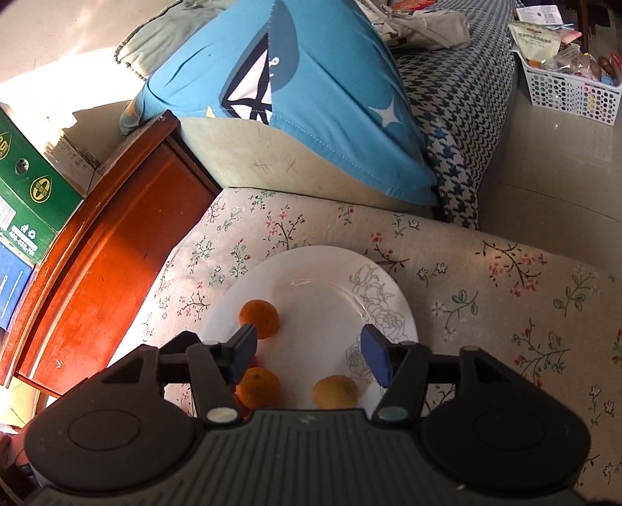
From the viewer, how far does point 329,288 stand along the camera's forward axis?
0.237 m

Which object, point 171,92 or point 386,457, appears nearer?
point 386,457

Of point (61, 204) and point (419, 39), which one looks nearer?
point (61, 204)

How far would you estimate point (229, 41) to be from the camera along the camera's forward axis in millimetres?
174

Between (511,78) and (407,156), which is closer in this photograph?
(407,156)

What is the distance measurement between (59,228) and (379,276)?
36.5cm

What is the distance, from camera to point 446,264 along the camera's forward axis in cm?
20.1

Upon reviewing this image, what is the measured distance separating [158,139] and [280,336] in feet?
1.008

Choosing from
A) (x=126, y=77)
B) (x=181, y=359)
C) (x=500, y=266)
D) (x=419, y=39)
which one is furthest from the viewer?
(x=126, y=77)

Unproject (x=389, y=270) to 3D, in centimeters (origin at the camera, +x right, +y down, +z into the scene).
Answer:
(6.6, 0.7, 22.3)

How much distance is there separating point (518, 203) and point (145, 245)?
75.8 cm

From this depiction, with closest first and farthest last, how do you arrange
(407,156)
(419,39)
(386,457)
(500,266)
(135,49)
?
(386,457) < (500,266) < (407,156) < (419,39) < (135,49)

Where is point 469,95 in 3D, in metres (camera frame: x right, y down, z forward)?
(0.237, -0.243, 0.322)

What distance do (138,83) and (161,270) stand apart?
1.415ft

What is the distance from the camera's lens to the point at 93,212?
29.4cm

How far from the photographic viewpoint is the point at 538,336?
14.0 centimetres

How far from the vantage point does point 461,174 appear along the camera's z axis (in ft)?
0.904

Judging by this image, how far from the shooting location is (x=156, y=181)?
36.3 cm

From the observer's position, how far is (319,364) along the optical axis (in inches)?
8.18

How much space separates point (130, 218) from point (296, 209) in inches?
9.40

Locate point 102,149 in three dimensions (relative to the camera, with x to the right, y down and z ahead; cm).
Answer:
(-51.0, -28.1, 55.3)

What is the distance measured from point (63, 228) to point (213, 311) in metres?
0.230

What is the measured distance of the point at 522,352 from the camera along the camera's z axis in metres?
0.142
